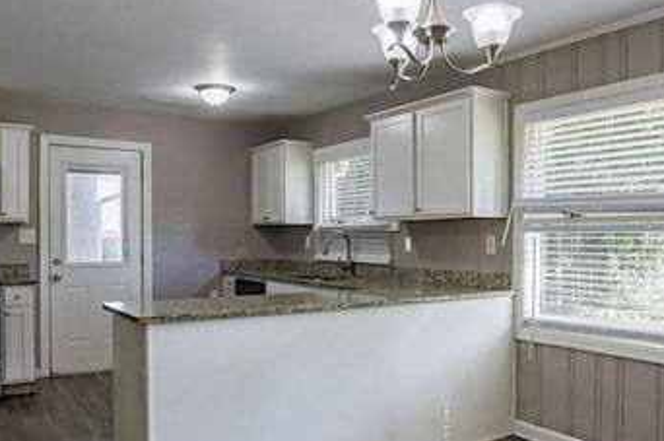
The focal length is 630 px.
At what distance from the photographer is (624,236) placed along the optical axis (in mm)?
3337

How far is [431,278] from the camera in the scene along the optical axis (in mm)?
4509

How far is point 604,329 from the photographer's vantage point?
341 cm

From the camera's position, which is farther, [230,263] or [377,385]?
[230,263]

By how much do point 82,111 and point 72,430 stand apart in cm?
285

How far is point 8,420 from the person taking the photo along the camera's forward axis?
167 inches

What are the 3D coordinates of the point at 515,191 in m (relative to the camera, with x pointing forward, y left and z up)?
(3.87, -1.14, 0.18)

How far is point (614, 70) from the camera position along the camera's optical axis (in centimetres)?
337

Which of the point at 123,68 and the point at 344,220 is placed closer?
the point at 123,68

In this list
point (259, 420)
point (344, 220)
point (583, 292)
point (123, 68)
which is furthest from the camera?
point (344, 220)

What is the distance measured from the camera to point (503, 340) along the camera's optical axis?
3.87 meters

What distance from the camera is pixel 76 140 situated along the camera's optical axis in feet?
18.3

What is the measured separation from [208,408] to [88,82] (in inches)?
116

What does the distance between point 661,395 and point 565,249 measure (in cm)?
93

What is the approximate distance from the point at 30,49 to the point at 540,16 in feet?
9.84

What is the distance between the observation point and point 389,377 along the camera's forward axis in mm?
3383

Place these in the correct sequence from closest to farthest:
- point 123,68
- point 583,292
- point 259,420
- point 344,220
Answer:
point 259,420
point 583,292
point 123,68
point 344,220

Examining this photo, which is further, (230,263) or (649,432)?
(230,263)

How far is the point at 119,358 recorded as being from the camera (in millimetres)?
3109

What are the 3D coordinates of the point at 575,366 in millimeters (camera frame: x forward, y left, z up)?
(3543, -1394, -833)

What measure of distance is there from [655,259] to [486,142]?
118cm

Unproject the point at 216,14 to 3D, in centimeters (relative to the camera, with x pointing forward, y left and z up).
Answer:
(330, 59, 106)

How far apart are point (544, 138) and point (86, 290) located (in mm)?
4070
